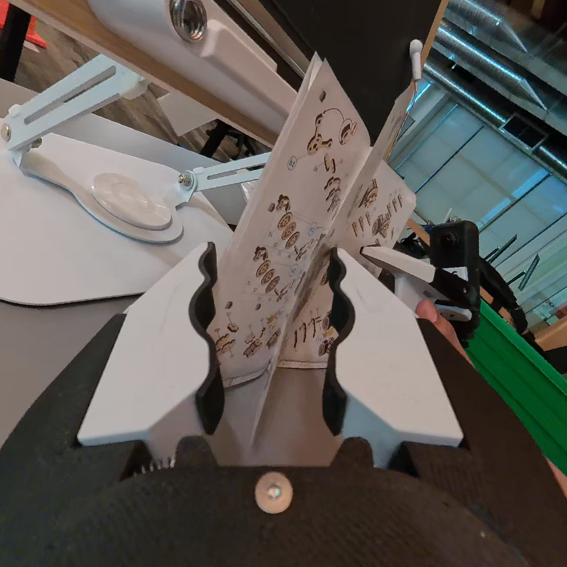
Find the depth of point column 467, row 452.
around 6.1 centimetres
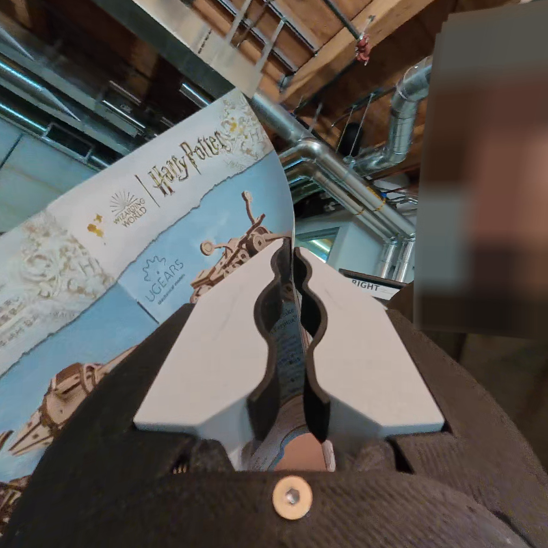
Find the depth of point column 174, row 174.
around 13.4 centimetres
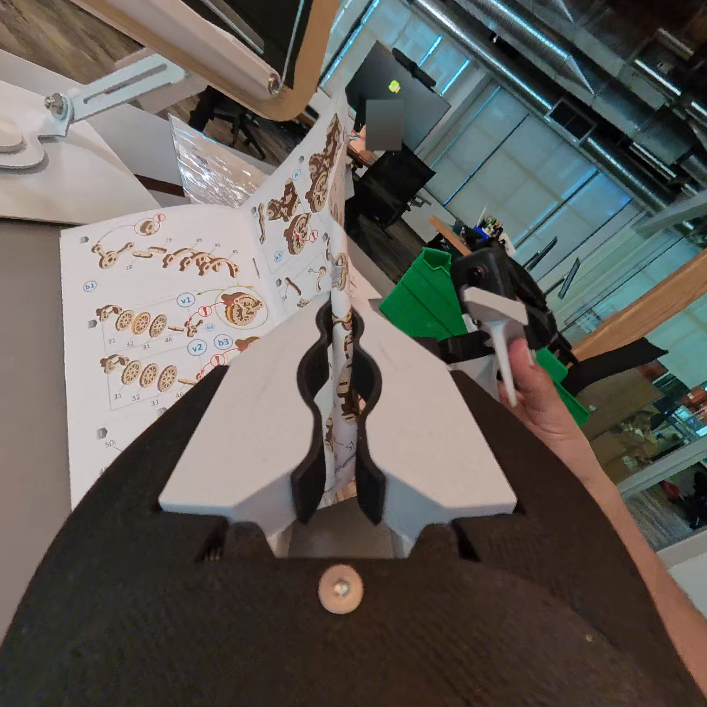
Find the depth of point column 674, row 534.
around 407.6 centimetres
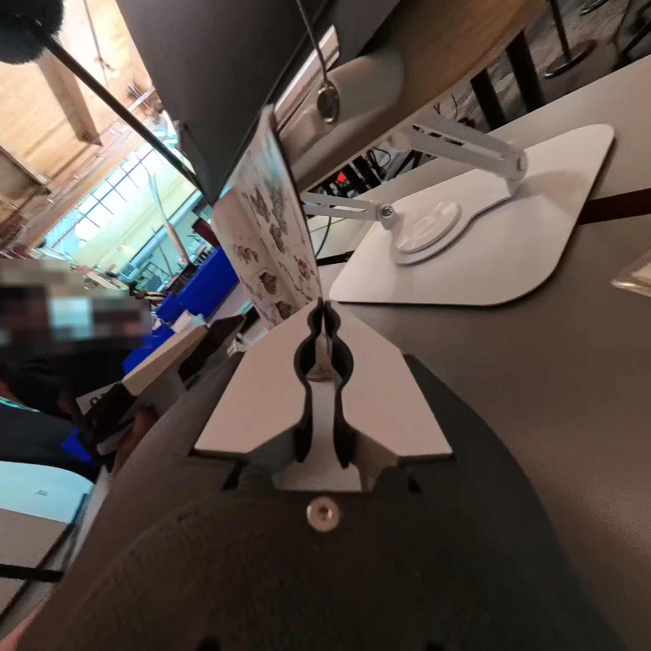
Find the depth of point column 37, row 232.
around 478.0 centimetres
